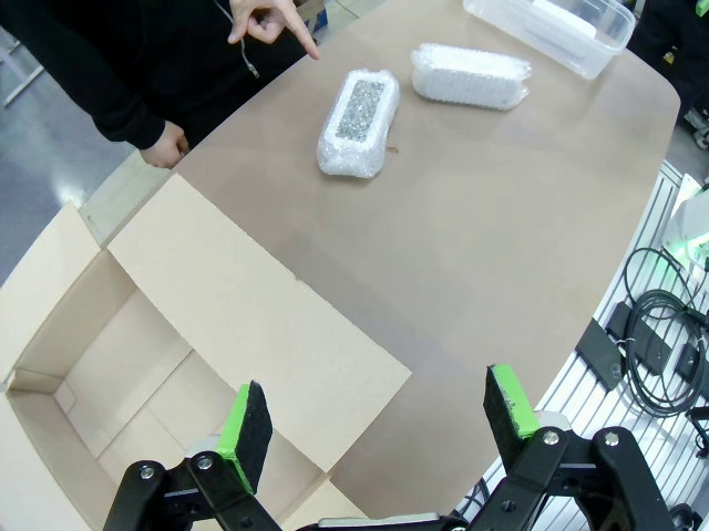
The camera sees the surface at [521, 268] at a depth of 49cm.
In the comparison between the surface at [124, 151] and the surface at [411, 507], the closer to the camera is the surface at [411, 507].
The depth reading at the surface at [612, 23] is 56cm.
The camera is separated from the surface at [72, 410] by 44cm.
